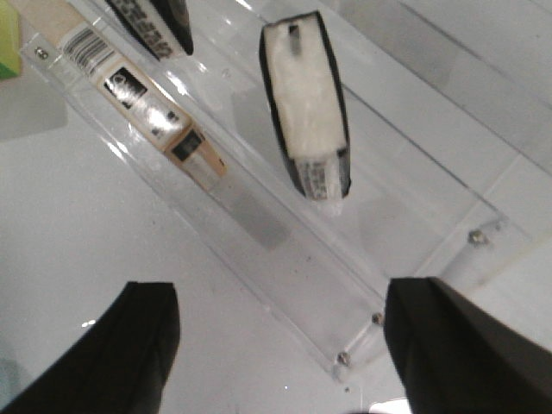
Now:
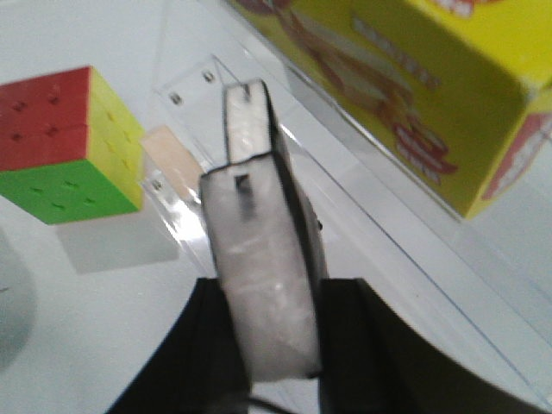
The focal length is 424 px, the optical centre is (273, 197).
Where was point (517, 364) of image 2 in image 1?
[422, 197]
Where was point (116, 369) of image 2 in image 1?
[16, 245]
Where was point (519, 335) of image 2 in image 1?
[426, 170]
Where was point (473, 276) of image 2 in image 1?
[383, 115]
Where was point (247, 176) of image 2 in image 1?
moved
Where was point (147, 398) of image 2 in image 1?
on the gripper
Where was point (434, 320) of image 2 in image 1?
hidden
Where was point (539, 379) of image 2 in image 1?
[443, 209]
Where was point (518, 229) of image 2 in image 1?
[433, 61]
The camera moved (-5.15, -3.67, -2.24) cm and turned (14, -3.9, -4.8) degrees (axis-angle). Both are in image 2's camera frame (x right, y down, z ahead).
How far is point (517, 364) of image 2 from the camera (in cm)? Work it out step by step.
Same point in image 1: (422, 197)
Lens distortion: small
Corrected for the turn = (422, 197) rotated by (-14, 3.9, 4.8) degrees = (456, 319)
Parallax in x = 456 - 517 = -61 px
Pixels from centre = 456 - 273 = 183 px
Depth = (focal length × move right - pixels from centre × move ahead) / parallax = (424 × (-5.15) - 183 × (-2.24)) / (-61) = (-2183.6 - (-409.92)) / (-61) = -1773.68 / (-61) = 29.1 cm
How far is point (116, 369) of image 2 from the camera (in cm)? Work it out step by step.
Same point in image 1: (16, 245)
Lens distortion: small
Corrected for the turn = (16, 245) rotated by (-14, 3.9, 4.8) degrees = (34, 329)
Parallax in x = 34 - 116 = -82 px
Pixels from centre = 34 - 273 = -239 px
Depth = (focal length × move right - pixels from centre × move ahead) / parallax = (424 × (-5.15) - (-239) × (-2.24)) / (-82) = (-2183.6 - 535.36) / (-82) = -2718.96 / (-82) = 33.2 cm
